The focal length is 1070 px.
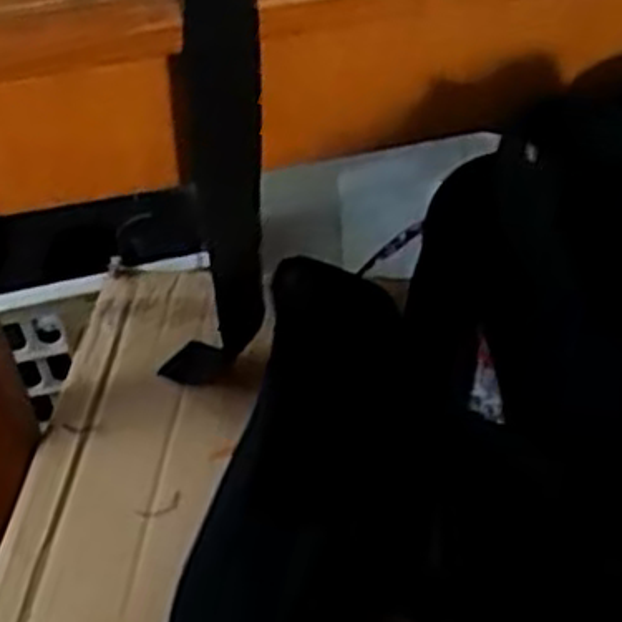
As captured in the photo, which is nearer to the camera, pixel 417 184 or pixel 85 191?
pixel 85 191

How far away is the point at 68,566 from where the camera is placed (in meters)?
0.577

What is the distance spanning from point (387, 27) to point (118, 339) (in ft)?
1.054

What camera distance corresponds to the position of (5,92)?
451mm

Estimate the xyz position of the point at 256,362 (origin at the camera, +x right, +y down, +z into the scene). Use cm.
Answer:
(-3.3, 3.1, 65.3)

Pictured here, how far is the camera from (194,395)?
0.646 m

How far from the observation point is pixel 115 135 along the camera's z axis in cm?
48.5

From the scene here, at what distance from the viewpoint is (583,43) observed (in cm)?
49.7

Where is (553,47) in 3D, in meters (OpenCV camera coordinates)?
(0.114, -0.124, 0.493)

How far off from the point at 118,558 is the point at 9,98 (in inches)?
10.09

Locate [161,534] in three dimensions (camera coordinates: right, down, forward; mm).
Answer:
(-80, 119, 586)

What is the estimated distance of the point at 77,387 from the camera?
678 mm

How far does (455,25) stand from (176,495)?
0.297 m

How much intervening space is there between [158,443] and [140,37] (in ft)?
0.879

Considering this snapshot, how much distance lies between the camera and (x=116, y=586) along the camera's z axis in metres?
0.570

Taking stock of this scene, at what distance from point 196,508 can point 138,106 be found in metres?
0.234

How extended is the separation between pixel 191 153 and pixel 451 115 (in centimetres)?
12.9

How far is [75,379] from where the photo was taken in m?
0.684

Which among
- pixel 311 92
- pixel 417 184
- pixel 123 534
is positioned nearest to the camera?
pixel 311 92

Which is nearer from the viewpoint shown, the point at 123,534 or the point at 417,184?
the point at 123,534

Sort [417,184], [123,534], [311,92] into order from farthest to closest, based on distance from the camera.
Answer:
1. [417,184]
2. [123,534]
3. [311,92]

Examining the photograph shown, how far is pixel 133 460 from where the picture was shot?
616 millimetres
